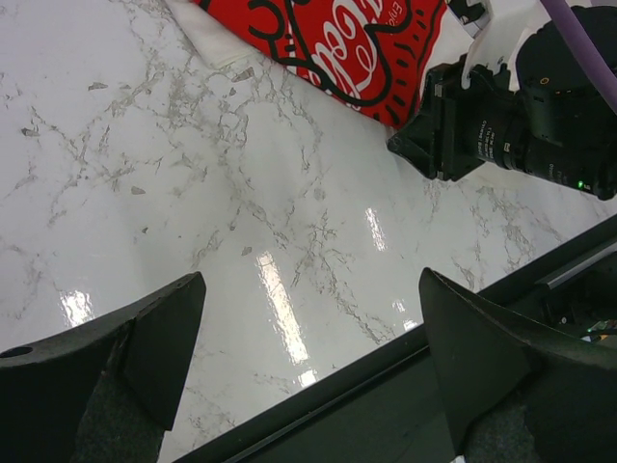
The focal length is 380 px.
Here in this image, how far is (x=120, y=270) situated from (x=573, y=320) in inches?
21.21

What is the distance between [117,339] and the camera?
0.277ft

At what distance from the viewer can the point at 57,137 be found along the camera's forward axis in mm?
291

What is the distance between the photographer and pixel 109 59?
31.2 centimetres

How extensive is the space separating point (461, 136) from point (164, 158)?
25.1 cm

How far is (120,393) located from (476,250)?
0.440 metres

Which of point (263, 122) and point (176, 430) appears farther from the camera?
point (263, 122)

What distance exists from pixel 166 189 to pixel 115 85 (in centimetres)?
9.6

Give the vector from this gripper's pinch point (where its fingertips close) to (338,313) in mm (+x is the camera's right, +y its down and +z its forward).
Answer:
(26, 60, 223)

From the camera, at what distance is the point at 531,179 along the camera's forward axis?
508 mm

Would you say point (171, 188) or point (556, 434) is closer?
point (556, 434)

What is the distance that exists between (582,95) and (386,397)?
31.0cm

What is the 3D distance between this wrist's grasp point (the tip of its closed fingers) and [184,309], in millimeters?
48

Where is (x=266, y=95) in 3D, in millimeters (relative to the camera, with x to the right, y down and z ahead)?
(-46, -133, 365)

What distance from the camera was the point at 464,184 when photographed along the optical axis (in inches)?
17.97

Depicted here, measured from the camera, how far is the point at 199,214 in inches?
12.92

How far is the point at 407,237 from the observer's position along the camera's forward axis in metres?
0.414

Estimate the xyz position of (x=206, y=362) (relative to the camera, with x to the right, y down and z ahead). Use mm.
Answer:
(-91, 109, 318)

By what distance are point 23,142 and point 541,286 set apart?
22.66 inches

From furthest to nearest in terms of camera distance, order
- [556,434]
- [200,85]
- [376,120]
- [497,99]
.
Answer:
[376,120] > [200,85] > [497,99] > [556,434]

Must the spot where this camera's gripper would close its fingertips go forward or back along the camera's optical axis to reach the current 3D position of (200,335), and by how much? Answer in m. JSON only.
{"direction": "forward", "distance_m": 0.169}

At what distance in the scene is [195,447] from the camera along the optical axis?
0.307 m

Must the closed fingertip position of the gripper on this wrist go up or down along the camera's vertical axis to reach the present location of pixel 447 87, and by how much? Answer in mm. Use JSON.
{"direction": "up", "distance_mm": 130}

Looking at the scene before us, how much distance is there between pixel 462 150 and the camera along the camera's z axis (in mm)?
322

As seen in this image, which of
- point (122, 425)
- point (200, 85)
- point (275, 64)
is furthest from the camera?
point (275, 64)

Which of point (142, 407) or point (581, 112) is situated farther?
point (581, 112)

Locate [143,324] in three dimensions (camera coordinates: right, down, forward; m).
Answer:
(-0.044, 0.024, 0.097)
